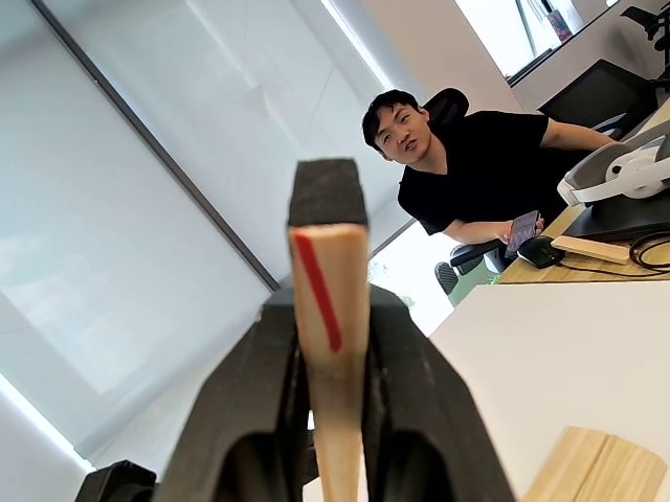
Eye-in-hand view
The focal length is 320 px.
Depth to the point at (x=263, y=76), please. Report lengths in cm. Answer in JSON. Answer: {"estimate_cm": 150.4}
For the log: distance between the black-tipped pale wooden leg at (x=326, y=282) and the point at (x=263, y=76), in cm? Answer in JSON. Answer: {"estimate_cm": 174.3}
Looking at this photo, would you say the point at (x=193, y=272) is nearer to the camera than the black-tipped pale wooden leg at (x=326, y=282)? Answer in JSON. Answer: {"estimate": false}
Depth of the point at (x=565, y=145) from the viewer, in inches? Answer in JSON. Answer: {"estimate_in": 36.2}
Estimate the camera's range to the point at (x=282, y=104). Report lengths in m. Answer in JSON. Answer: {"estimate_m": 1.529}
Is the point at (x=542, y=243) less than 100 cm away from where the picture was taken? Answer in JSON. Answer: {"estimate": true}
